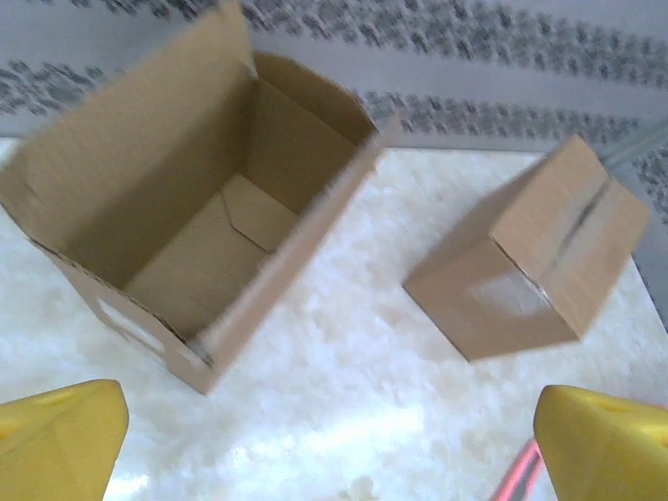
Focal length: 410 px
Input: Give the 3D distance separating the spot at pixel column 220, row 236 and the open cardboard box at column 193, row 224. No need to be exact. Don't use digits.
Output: Three centimetres
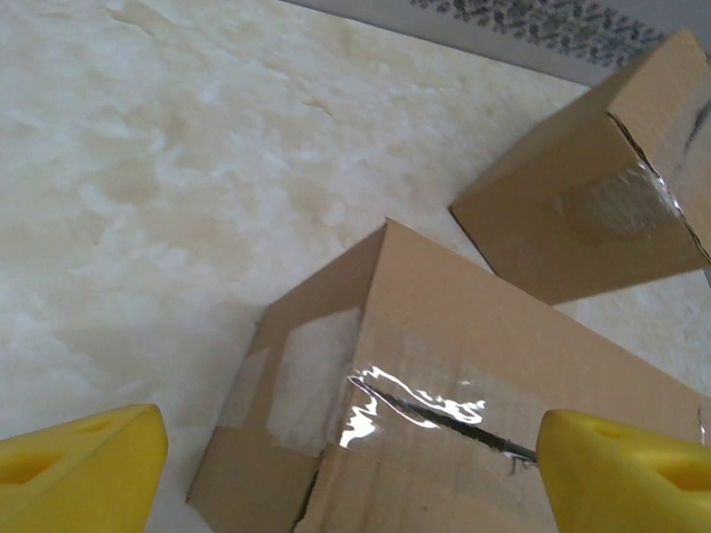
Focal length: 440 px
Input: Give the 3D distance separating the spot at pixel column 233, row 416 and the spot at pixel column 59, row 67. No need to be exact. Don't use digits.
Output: Twenty-six centimetres
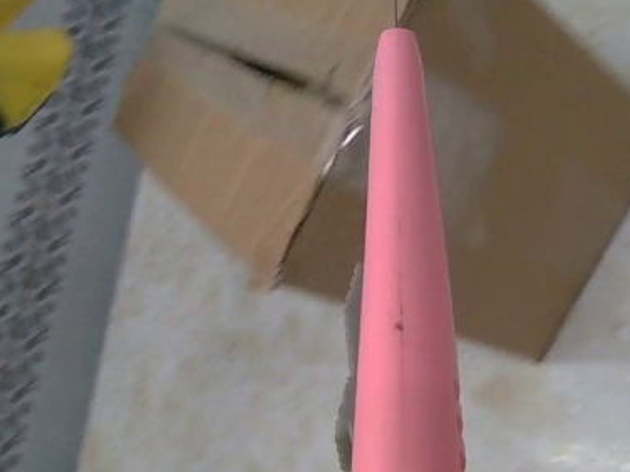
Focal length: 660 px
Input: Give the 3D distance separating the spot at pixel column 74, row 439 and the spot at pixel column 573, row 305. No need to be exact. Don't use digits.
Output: Sixty-eight centimetres
